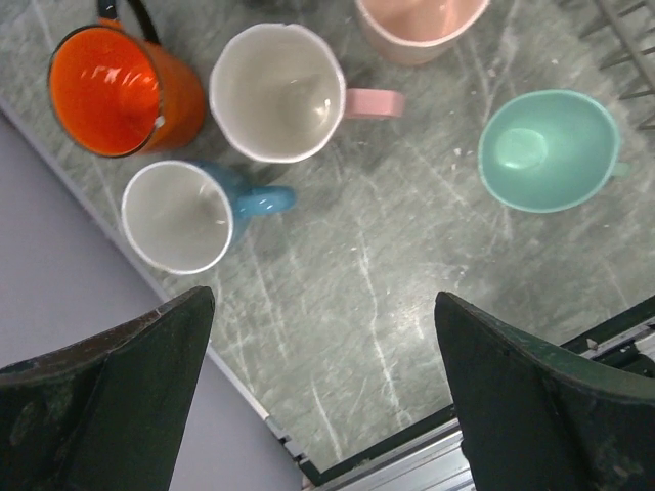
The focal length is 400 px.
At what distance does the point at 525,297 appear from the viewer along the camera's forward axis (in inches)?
14.68

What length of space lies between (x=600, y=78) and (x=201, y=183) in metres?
0.353

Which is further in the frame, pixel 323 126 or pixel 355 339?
pixel 355 339

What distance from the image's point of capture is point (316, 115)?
352mm

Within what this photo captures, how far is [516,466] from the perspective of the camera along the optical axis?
0.293 feet

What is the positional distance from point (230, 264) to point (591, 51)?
36.1 cm

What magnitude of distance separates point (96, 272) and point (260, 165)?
20.4 cm

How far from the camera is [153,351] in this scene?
0.101 metres

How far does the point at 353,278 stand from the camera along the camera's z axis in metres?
0.388

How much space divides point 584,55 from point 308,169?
24.2 cm

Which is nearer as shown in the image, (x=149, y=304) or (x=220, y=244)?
(x=220, y=244)

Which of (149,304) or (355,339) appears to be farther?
(149,304)

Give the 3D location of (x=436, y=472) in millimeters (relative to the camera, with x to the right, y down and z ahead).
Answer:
(119, 243, 430)

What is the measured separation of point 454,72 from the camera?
0.330m

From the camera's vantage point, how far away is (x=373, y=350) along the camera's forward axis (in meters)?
0.406

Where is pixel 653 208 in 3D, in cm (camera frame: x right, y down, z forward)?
(28.0, -3.4, 34.0)

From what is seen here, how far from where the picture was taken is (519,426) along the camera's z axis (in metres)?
0.088

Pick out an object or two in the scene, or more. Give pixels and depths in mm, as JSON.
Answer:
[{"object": "wall", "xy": [61, 308], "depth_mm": 351}, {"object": "orange-red", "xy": [107, 86], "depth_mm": 314}]
